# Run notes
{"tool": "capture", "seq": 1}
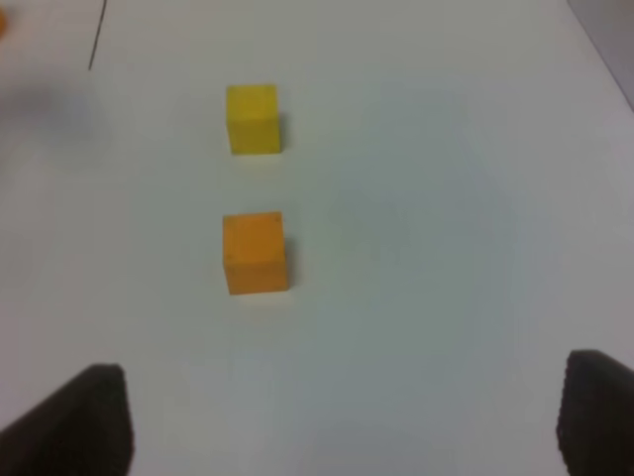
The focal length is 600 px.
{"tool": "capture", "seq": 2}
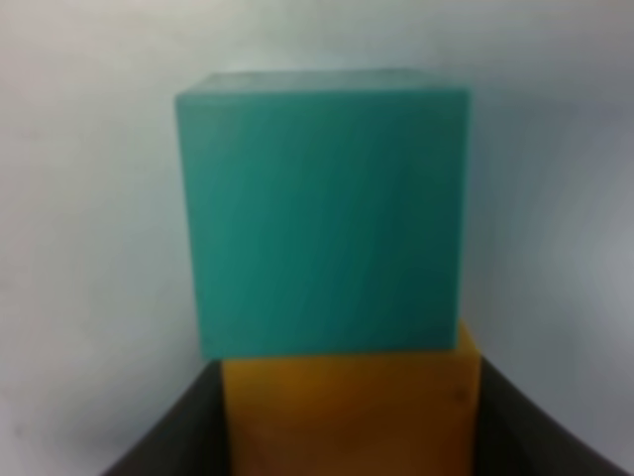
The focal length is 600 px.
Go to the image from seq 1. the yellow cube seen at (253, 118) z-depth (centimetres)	46.2
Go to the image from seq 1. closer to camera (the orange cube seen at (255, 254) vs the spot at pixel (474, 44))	orange cube seen at (255, 254)
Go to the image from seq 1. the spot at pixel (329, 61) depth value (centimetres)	58.3
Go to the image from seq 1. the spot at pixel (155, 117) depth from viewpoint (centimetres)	52.7
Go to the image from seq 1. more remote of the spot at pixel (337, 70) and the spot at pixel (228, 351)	spot at pixel (337, 70)
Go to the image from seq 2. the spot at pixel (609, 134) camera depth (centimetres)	12.6
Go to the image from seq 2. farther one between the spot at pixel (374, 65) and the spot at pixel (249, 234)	spot at pixel (374, 65)
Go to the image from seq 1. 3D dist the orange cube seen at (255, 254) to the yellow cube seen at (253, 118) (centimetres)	12.9
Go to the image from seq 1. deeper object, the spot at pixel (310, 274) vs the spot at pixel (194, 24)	spot at pixel (194, 24)
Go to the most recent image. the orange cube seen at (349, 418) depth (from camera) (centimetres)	10.1
